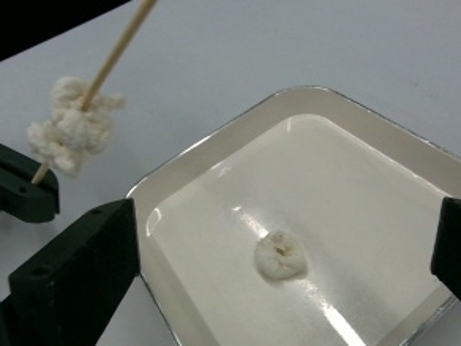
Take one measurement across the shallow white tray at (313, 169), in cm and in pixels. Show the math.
True size: about 15.1 cm
Opposite edges: (172, 332), (449, 155)
Size in pixels = sqrt((449 - 172)^2 + (332 - 155)^2) = 329 px
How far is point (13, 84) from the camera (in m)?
0.36
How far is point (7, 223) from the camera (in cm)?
22.8
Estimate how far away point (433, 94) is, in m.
0.22
